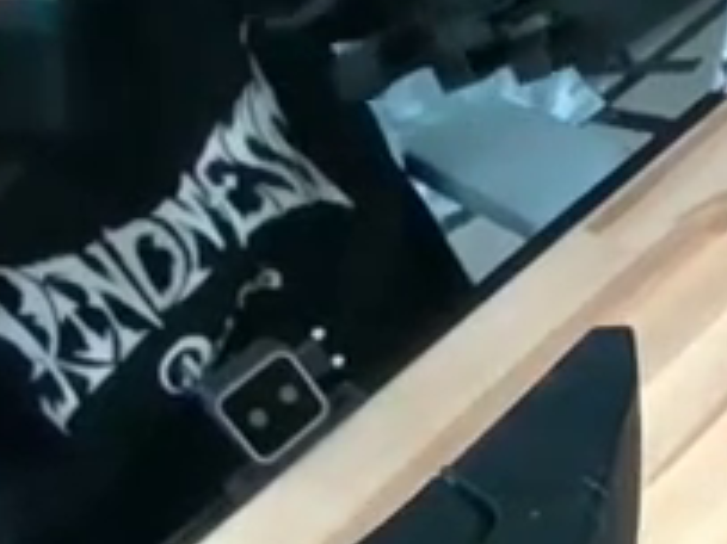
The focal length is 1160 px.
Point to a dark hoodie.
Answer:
(30, 277)

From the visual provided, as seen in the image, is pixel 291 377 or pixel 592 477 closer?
pixel 592 477

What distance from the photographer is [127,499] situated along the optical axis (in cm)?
71.3

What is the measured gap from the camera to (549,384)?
0.299ft

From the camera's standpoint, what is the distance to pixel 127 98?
678mm

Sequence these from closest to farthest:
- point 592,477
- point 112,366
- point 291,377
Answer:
point 592,477 < point 291,377 < point 112,366

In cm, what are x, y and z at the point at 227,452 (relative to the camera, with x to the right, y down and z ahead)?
(-6.2, 8.7, 60.6)

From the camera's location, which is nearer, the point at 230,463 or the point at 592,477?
the point at 592,477

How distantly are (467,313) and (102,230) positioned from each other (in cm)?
20.6

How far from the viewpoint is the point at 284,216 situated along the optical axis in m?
0.73

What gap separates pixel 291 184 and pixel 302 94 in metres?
0.06

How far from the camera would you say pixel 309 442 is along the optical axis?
1.978ft

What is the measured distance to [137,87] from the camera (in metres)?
0.68

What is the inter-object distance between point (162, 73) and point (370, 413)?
0.23 m

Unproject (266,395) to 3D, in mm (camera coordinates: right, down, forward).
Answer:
(-43, 58, 589)

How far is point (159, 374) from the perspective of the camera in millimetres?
698

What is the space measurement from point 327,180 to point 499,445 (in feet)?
2.22

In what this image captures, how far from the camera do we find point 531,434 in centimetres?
8.2
